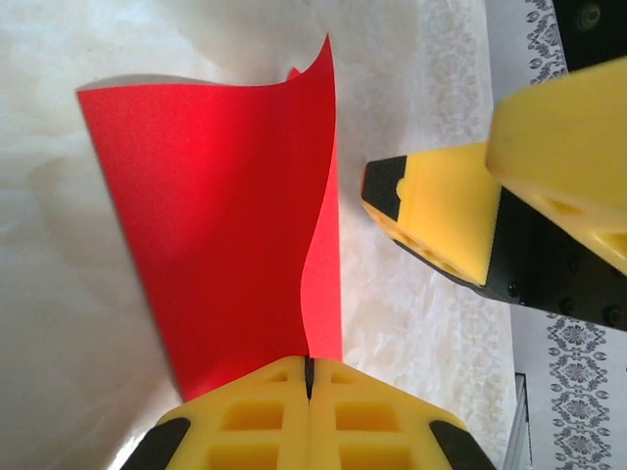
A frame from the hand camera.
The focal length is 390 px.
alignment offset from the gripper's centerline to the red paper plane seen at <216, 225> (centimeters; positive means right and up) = (-2.6, 2.9)
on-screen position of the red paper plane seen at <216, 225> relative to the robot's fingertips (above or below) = above
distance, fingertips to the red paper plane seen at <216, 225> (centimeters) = 4.7
